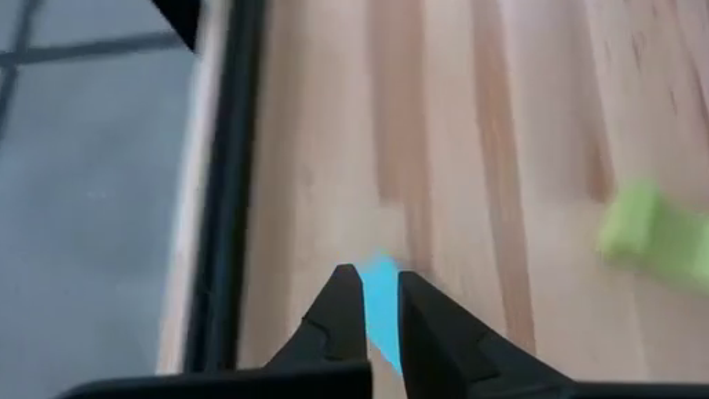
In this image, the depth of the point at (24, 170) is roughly 145 cm.
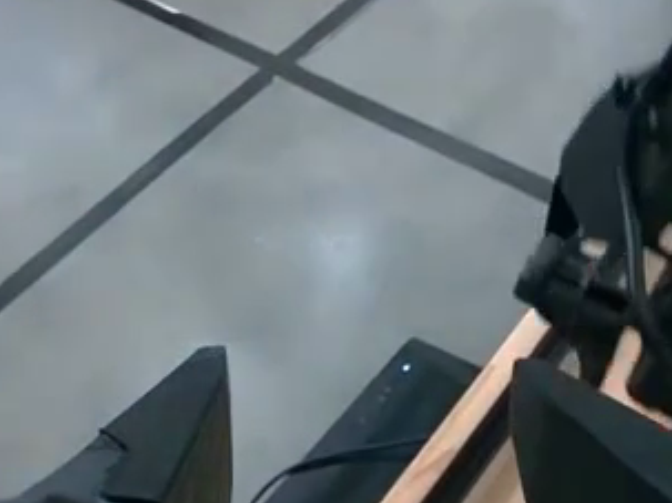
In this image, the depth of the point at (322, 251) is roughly 177 cm.
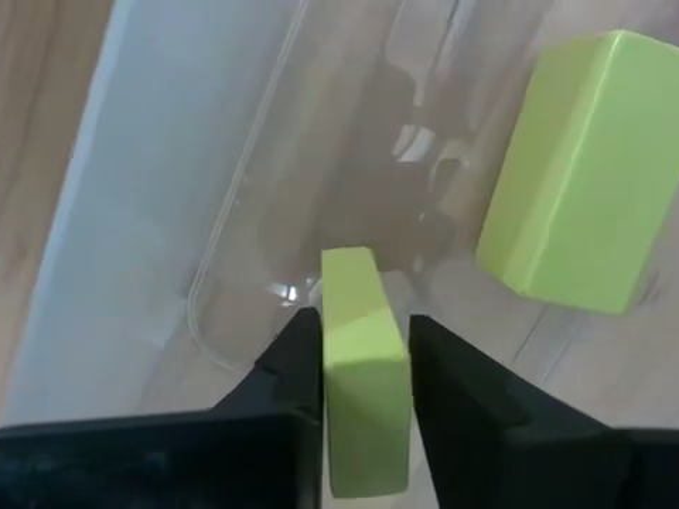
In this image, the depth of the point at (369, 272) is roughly 11 cm.
